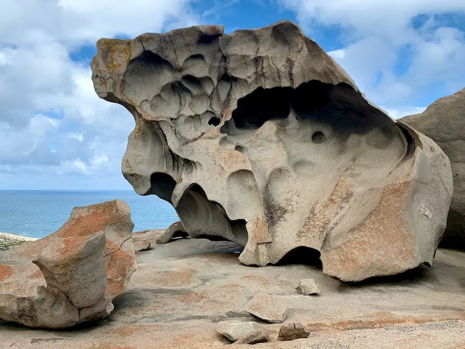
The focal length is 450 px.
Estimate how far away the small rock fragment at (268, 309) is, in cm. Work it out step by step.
Opposite edges: (248, 302), (286, 318)
True span ≈ 37.9 cm
Apparent span = √((286 − 248)² + (318 − 302)²) = 41 px
Distance from the camera = focal length × true span ÷ apparent span = 450 × 37.9 ÷ 41 = 416.0 cm
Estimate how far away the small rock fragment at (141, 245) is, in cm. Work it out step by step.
Opposite edges: (133, 245), (150, 245)
True span ≈ 32.6 cm
Apparent span = 150 − 133 = 17 px
Distance from the camera = focal length × true span ÷ apparent span = 450 × 32.6 ÷ 17 = 862.9 cm
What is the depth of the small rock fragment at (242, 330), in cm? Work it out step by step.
Opposite edges: (217, 332), (268, 332)
True span ≈ 39.6 cm
Apparent span = 268 − 217 = 51 px
Distance from the camera = focal length × true span ÷ apparent span = 450 × 39.6 ÷ 51 = 349.4 cm
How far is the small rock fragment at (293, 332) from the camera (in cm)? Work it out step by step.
Opposite edges: (277, 337), (310, 332)
True span ≈ 24.4 cm
Apparent span = √((310 − 277)² + (337 − 332)²) = 33 px
Distance from the camera = focal length × true span ÷ apparent span = 450 × 24.4 ÷ 33 = 332.7 cm
